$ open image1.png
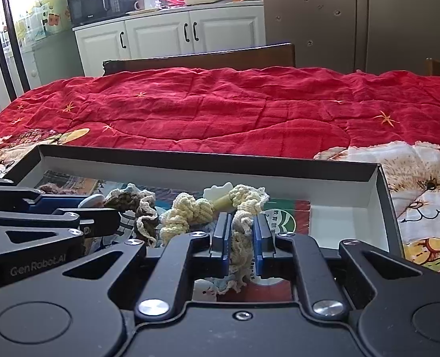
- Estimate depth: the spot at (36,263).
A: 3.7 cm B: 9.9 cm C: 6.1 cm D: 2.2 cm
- B
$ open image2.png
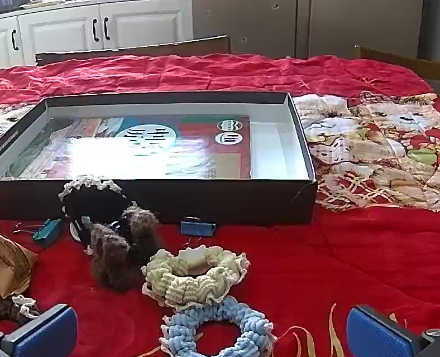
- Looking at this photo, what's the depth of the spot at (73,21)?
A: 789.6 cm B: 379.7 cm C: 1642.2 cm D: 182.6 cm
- D
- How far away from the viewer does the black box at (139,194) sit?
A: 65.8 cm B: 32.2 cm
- B
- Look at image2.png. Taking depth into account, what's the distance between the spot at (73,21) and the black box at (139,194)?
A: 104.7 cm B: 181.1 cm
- B
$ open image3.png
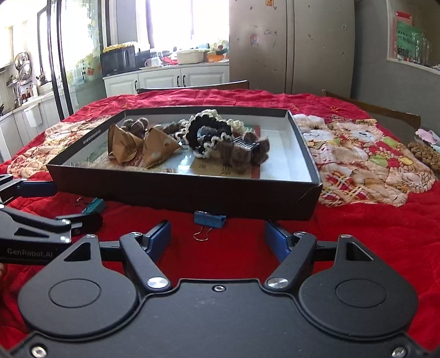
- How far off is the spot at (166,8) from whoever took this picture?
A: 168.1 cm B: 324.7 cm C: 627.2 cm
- A
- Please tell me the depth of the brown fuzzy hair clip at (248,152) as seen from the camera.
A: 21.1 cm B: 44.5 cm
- A
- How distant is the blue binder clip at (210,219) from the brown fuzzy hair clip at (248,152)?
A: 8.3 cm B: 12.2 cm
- A
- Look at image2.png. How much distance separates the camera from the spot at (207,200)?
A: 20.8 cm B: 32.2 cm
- B
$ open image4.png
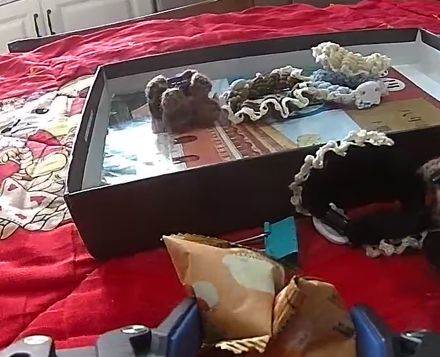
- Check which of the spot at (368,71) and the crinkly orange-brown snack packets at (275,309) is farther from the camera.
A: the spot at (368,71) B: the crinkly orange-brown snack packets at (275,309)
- A
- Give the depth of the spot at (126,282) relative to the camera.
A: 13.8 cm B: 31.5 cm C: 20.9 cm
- C
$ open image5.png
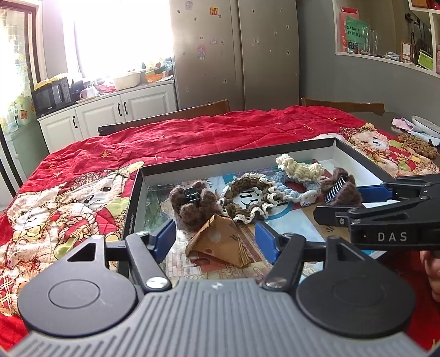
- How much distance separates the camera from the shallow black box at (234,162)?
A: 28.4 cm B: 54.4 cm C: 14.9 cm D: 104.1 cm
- A
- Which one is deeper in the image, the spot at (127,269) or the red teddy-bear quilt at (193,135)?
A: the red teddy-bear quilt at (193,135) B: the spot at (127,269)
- A
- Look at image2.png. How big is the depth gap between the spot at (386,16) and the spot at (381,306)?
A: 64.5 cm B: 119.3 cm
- B
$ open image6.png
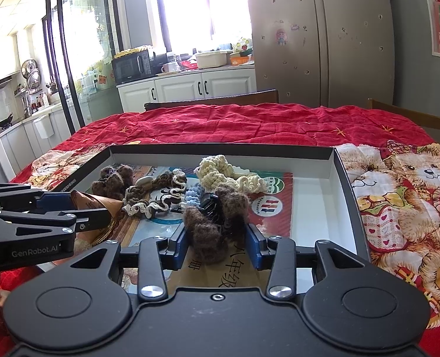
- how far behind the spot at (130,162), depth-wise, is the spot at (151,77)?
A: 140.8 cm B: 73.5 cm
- A
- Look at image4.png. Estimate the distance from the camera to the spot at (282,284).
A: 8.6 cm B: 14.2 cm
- B
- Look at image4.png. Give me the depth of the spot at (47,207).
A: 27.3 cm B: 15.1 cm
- A
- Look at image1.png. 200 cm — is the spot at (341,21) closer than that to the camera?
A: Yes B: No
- A
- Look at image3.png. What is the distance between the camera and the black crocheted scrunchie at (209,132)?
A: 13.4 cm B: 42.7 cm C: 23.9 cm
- C
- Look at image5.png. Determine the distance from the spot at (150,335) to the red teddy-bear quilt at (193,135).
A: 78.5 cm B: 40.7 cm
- B
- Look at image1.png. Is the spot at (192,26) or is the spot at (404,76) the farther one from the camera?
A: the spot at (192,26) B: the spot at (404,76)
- A
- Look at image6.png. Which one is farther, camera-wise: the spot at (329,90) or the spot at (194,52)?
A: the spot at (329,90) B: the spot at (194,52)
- B
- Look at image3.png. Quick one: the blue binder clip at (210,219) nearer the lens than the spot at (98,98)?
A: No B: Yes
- B
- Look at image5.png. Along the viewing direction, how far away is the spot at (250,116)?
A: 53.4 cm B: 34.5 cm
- A
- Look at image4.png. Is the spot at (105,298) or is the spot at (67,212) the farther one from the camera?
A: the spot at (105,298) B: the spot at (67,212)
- B
